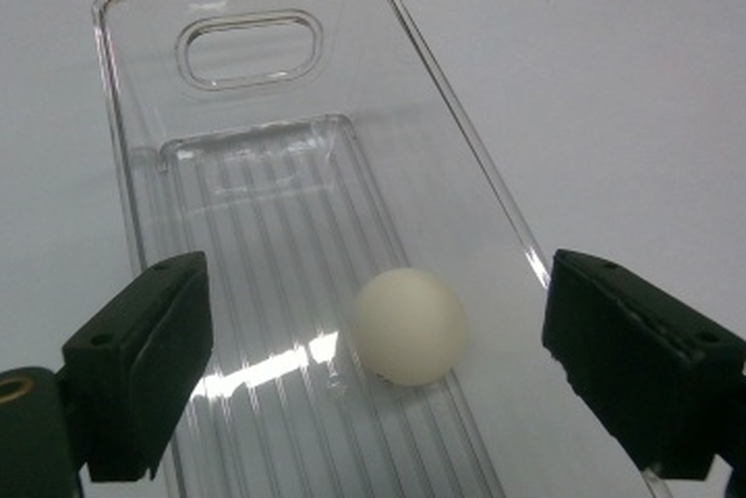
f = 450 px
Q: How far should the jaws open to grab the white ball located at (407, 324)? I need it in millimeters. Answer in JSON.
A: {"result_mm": 39}
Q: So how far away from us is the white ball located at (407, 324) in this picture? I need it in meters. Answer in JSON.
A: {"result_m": 0.14}
